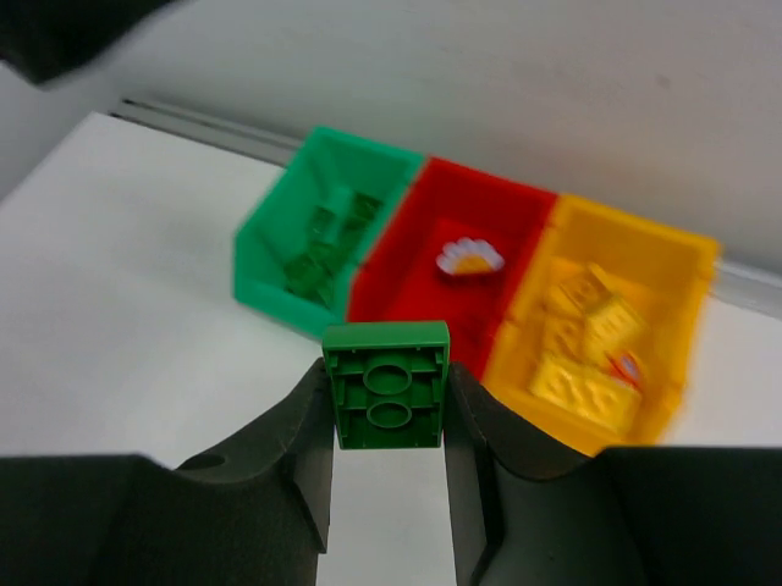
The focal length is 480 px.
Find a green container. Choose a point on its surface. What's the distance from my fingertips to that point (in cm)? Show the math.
Where the fingertips would meet: at (390, 372), depth ≈ 14.9 cm
Green container: at (302, 243), depth ≈ 49.2 cm
Forward = object depth - fingertip depth = 49.2 - 14.9 = 34.3 cm
Right of the fingertips ≈ -9.5 cm
Down from the fingertips ≈ -7.7 cm
Total distance = √(forward² + right² + down²) = √(34.3² + (-9.5)² + (-7.7)²) = 36.4 cm
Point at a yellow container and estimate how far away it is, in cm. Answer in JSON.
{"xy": [657, 265], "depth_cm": 38.9}
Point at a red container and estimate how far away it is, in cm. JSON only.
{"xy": [455, 202], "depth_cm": 44.9}
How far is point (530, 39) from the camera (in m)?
0.38
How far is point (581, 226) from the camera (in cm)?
39.4
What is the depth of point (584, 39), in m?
0.36
